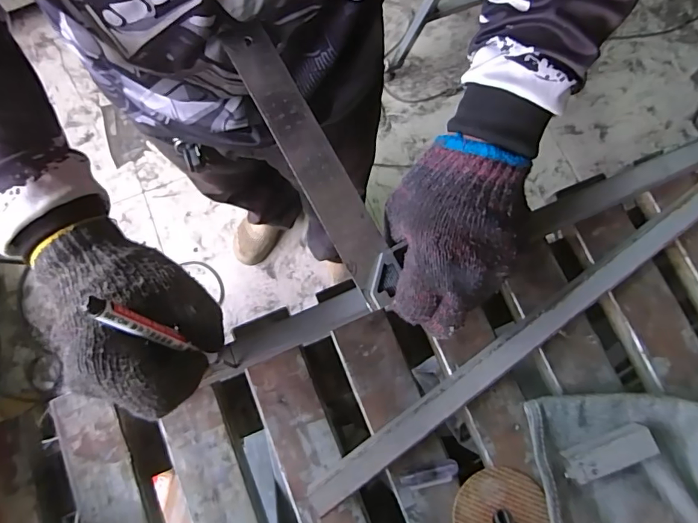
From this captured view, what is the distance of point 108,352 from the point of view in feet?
0.82

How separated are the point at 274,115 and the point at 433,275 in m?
0.16

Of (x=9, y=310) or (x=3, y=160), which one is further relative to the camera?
(x=9, y=310)

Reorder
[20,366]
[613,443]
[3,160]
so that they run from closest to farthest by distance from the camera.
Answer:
1. [3,160]
2. [613,443]
3. [20,366]

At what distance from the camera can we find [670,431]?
1.154ft

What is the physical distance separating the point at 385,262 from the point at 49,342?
1.23 meters

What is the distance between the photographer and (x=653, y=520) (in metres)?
0.35

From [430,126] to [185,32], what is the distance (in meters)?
1.11

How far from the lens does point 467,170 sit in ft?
0.95

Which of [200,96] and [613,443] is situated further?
[200,96]

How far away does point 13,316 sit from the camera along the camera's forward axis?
116.9 centimetres

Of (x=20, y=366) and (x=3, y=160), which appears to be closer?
(x=3, y=160)

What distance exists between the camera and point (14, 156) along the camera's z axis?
0.26 meters

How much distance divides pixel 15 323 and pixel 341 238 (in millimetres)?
1247

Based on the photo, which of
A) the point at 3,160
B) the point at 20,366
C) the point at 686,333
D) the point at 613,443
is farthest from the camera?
the point at 20,366

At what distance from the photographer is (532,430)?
35.3 cm

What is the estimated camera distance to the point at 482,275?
0.29 metres

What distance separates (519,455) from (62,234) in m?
0.37

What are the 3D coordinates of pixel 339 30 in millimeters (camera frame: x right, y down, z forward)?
(-9, -203, 381)

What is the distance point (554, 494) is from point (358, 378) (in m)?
0.17

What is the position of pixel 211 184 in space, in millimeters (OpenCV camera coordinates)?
(-237, -134, 753)

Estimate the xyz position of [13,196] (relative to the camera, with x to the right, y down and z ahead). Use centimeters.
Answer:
(-20.4, -4.0, 26.2)

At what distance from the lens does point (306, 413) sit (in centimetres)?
35.6
